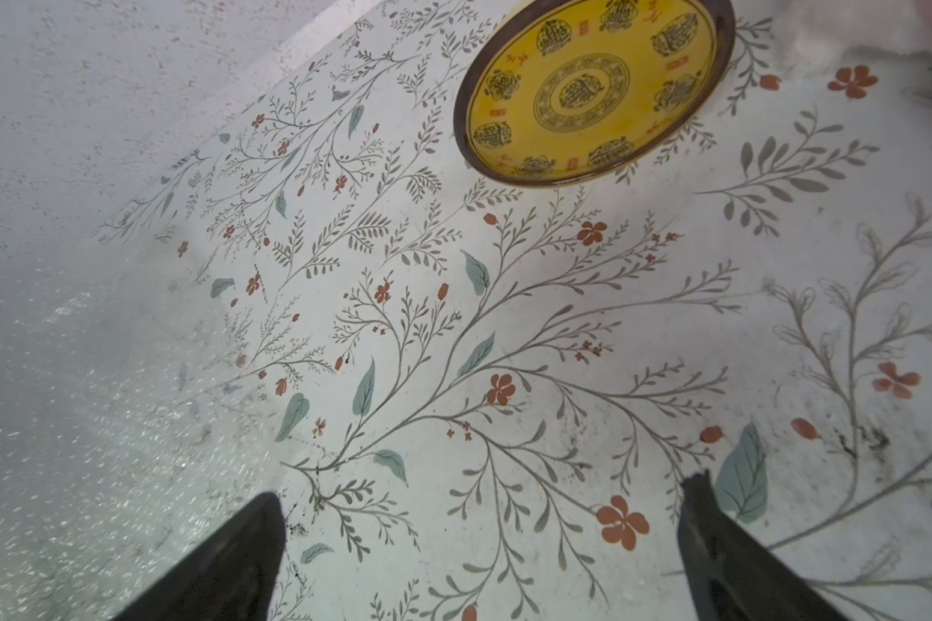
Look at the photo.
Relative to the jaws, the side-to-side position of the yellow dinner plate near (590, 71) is 5.5 cm to the right.
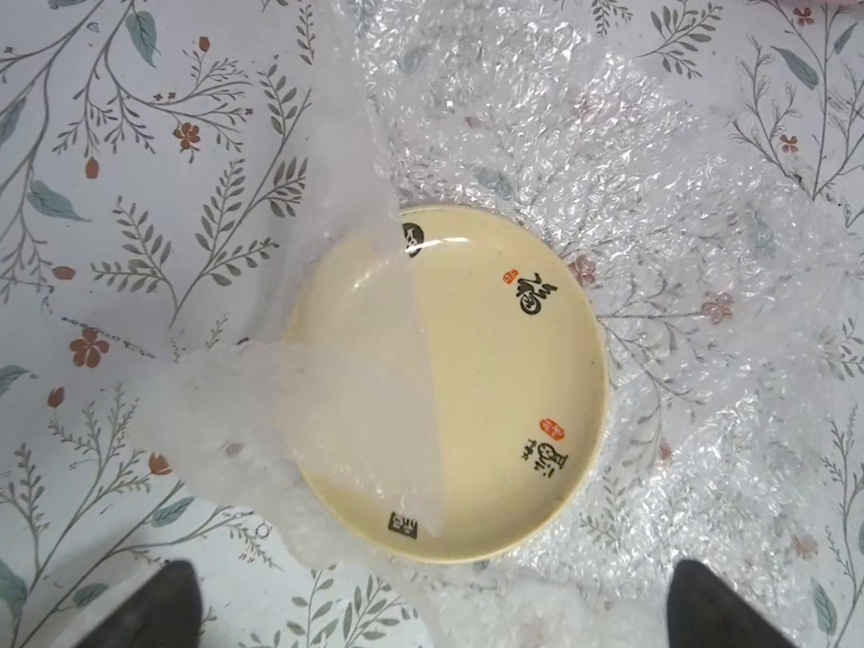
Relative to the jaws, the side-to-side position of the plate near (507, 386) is 3.1 cm to the right.
